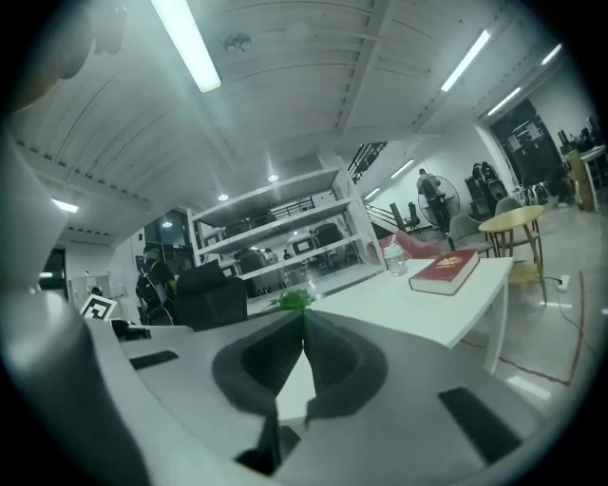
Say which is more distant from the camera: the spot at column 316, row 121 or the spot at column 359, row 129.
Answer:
The spot at column 359, row 129.
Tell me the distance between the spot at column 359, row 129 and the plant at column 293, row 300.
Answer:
Around 3.08 metres.
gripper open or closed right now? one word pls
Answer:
Closed
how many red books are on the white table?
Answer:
There is one red book on the white table.
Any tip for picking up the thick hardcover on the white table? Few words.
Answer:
Grip it firmly across the spine, keeping it shut.
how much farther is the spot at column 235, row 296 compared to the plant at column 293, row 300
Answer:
Around 0.32 metres.
